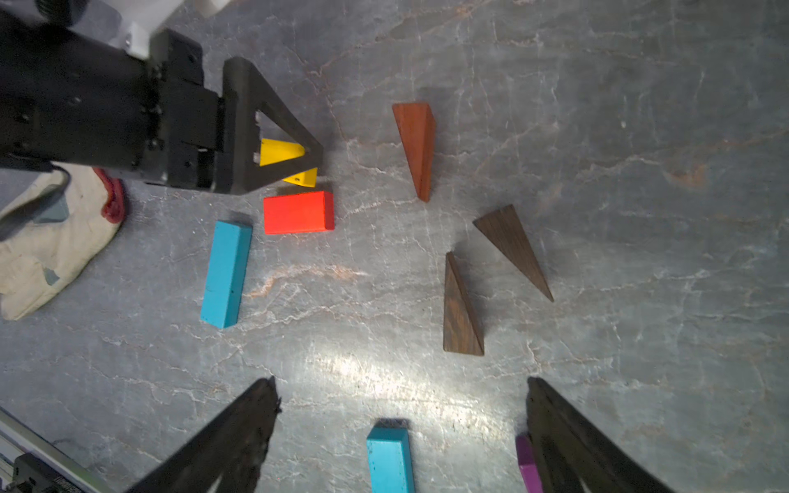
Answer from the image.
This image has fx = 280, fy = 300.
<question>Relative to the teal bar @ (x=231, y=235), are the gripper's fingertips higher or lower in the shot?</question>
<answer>In the shot, the gripper's fingertips appear lower than the teal bar @ (x=231, y=235).</answer>
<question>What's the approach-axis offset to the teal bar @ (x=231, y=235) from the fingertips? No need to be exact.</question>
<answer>Measured along the approach axis, the fingertips are short of the teal bar @ (x=231, y=235) by 16 cm.</answer>
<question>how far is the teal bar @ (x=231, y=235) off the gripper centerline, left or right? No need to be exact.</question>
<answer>The off-center distance of the teal bar @ (x=231, y=235) from the gripper centerline is 15 cm to the left.</answer>
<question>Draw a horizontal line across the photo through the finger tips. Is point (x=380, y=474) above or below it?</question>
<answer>In the photo, point (x=380, y=474) is below the finger tips.</answer>
